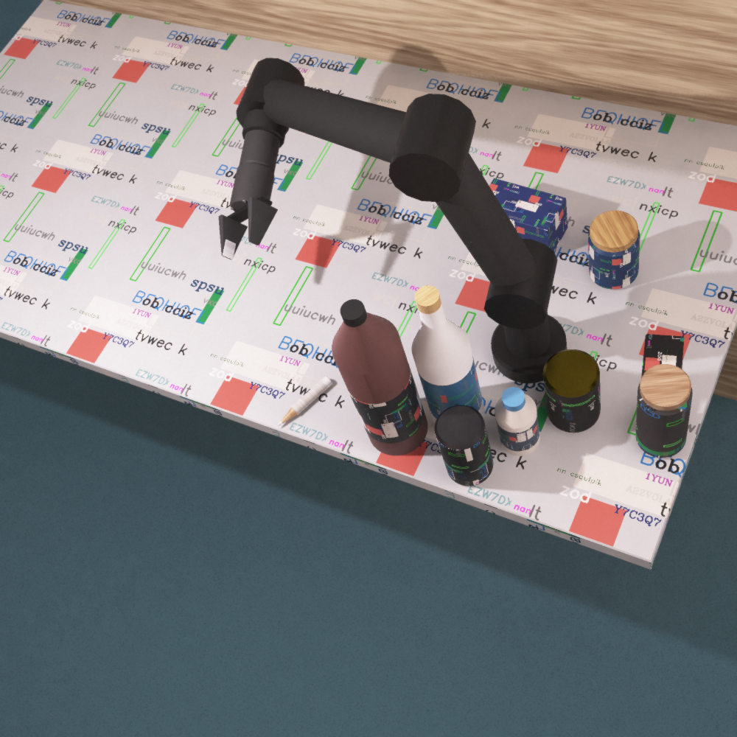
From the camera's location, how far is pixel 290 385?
60.96 inches

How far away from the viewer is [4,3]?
369.7 centimetres

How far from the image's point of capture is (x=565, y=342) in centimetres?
145.2

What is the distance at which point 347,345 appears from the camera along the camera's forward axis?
124.1cm

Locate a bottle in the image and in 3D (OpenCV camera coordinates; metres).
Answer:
[517, 422], at (0.197, 0.072, 1.336)

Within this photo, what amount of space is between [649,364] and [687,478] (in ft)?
2.96

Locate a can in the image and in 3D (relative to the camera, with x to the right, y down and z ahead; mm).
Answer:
(572, 390), at (266, 28, 1323)

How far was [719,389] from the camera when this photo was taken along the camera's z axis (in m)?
2.31

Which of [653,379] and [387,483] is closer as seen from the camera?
[653,379]

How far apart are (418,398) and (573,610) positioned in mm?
964

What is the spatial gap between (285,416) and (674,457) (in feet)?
1.83

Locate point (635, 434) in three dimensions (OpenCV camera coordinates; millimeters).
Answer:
(365, 90, 1383)

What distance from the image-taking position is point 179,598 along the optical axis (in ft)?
7.71

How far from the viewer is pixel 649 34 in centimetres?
155.2

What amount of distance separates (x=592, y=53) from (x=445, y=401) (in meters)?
0.67

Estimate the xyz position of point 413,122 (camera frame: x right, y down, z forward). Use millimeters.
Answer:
(50, -275, 1133)

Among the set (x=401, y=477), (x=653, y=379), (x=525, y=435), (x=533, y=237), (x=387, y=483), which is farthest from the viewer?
(x=387, y=483)

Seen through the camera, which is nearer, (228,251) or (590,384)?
(590,384)

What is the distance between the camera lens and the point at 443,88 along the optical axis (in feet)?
5.92
